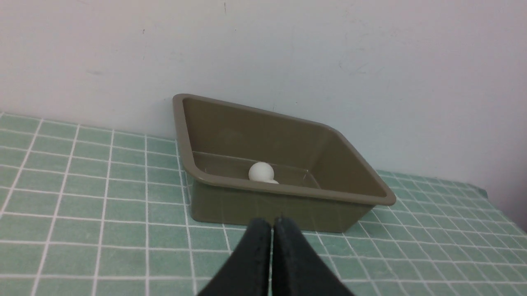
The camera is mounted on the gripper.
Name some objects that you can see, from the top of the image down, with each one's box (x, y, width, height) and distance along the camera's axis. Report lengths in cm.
- brown open bin: [173, 94, 223, 138], 64.3 cm
- white ball: [249, 162, 25, 19], 57.6 cm

